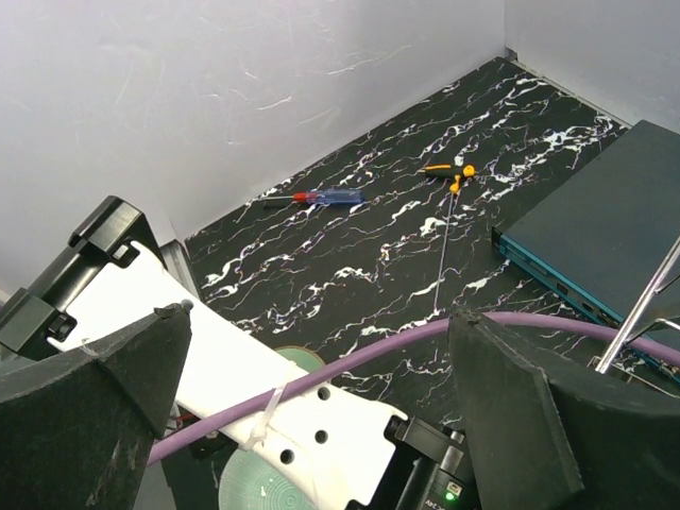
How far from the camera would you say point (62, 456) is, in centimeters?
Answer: approximately 8.0 centimeters
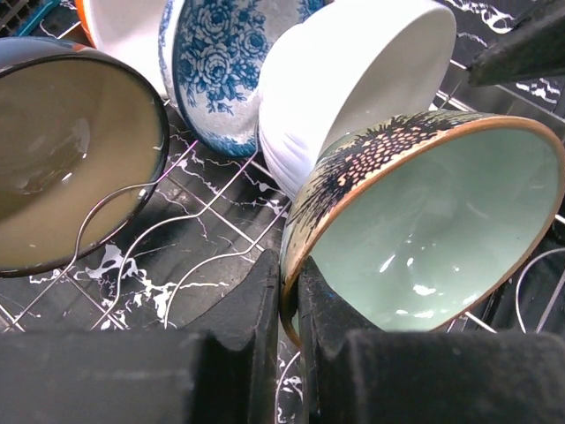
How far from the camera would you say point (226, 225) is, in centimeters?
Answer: approximately 28.9 centimeters
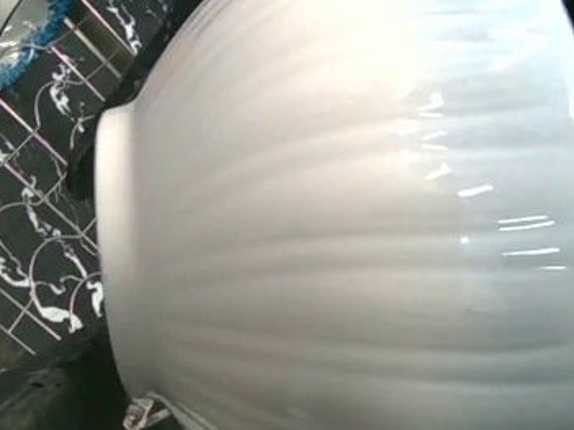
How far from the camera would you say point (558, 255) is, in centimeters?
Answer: approximately 8.3 centimeters
